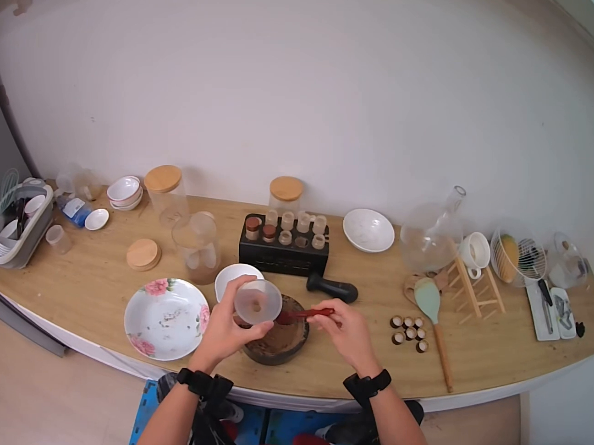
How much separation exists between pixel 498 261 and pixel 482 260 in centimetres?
14.2

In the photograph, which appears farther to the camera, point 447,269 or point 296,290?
point 447,269

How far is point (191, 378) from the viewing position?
0.34 m

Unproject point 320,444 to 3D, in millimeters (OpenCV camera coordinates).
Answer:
(93, 664, 651)

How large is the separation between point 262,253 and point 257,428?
78.6 centimetres

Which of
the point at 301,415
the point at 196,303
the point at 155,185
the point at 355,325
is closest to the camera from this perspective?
the point at 355,325

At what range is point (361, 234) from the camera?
0.79m

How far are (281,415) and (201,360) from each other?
0.82 meters

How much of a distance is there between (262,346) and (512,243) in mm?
832

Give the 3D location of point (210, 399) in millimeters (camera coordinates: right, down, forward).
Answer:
(-129, 282, 367)

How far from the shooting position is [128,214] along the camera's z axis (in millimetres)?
760

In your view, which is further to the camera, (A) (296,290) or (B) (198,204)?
(B) (198,204)

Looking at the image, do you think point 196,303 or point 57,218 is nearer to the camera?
point 196,303

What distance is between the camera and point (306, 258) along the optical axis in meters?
0.65

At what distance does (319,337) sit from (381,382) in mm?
228

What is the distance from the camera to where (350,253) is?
766mm

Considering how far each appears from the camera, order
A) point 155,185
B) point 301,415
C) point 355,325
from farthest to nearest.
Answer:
point 301,415 → point 155,185 → point 355,325

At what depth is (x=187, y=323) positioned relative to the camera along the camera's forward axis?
1.879ft

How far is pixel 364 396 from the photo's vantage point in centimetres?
37.8

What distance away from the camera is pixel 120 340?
1.634 feet

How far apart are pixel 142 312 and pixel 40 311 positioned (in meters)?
0.33

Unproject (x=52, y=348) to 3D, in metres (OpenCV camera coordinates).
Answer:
(-1.284, 0.695, 0.968)

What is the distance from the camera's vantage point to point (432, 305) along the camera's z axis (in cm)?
64.4
